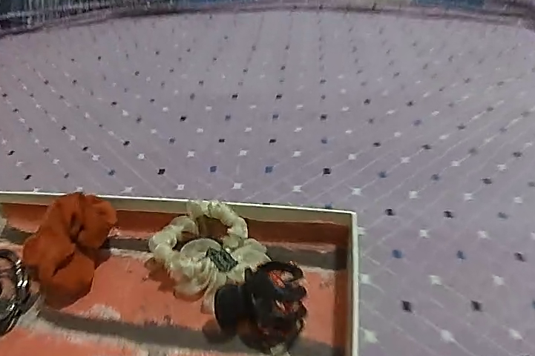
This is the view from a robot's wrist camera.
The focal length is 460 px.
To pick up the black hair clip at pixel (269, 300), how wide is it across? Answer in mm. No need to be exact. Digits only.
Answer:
55
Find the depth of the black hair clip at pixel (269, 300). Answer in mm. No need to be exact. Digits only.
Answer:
271
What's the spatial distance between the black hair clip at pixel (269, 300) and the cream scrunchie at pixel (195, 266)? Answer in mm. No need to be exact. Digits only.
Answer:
67
